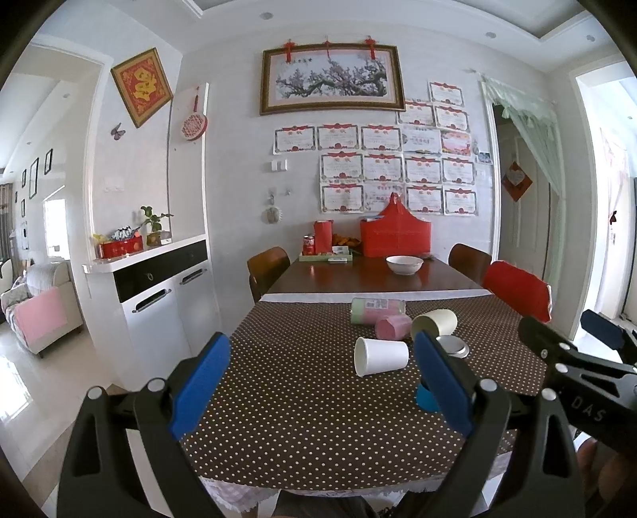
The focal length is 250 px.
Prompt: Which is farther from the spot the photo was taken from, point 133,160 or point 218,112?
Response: point 218,112

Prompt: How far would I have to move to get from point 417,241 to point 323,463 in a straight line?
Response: roughly 1.30m

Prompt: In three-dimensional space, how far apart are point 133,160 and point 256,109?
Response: roughly 0.90m

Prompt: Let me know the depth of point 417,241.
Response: roughly 1.34m

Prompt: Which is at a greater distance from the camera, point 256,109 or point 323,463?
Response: point 256,109

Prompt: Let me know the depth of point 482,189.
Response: roughly 1.41m

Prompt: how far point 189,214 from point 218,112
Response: roughly 0.79m

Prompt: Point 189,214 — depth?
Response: roughly 1.58m

